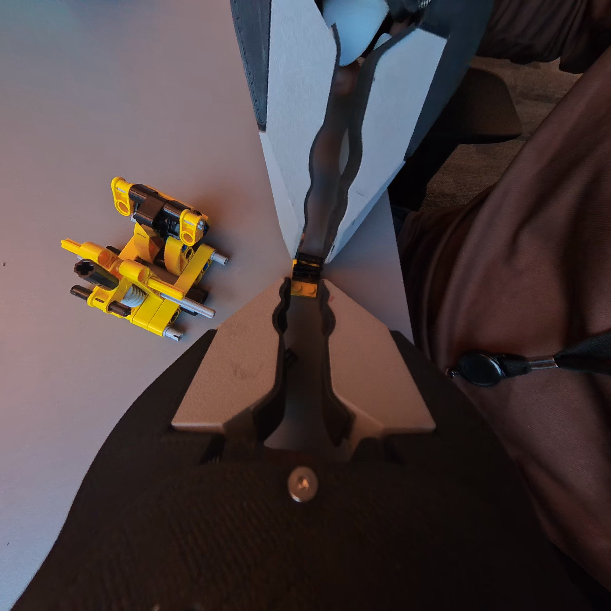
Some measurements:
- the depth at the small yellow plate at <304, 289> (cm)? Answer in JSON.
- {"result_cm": 15}
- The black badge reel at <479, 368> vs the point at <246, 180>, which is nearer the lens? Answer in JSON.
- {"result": "point at <246, 180>"}
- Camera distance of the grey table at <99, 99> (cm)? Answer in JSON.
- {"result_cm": 16}
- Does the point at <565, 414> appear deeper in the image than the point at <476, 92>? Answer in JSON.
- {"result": false}
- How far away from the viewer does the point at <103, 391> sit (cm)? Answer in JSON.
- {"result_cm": 13}
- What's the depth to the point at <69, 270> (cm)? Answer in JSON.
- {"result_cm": 14}
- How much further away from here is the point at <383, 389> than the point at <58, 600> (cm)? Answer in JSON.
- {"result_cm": 4}
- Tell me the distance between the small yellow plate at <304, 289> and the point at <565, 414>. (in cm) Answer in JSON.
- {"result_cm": 20}
